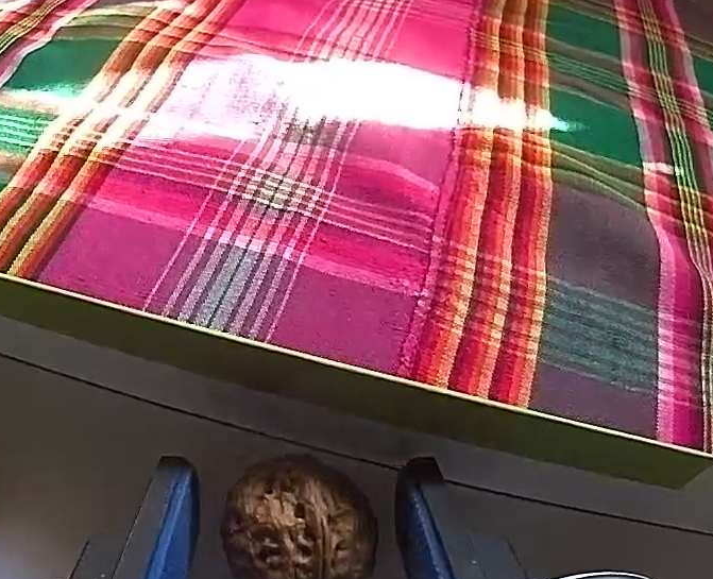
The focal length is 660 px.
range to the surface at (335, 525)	4 inches
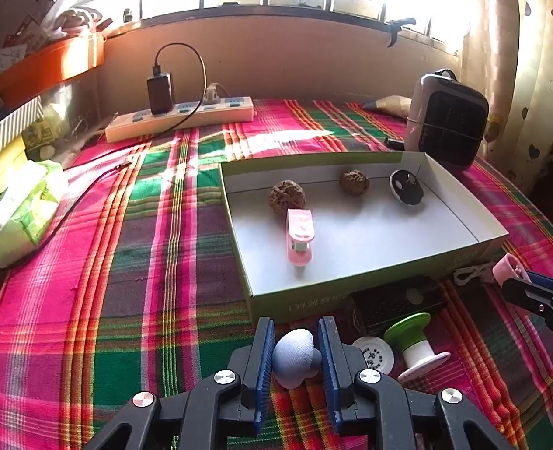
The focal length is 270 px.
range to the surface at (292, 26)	19 inches
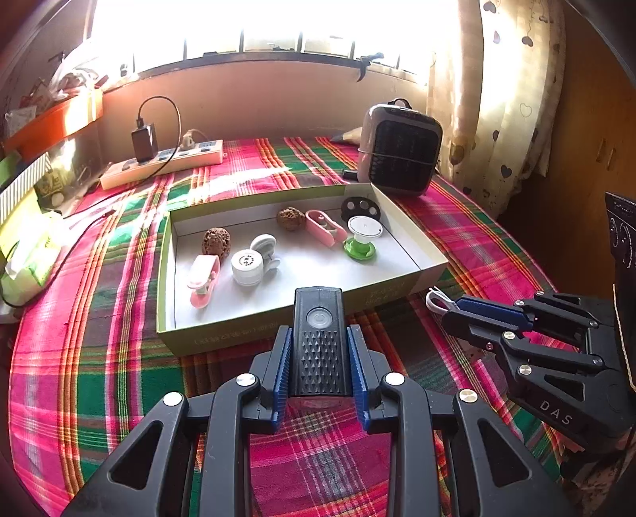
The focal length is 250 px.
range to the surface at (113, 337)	6 inches
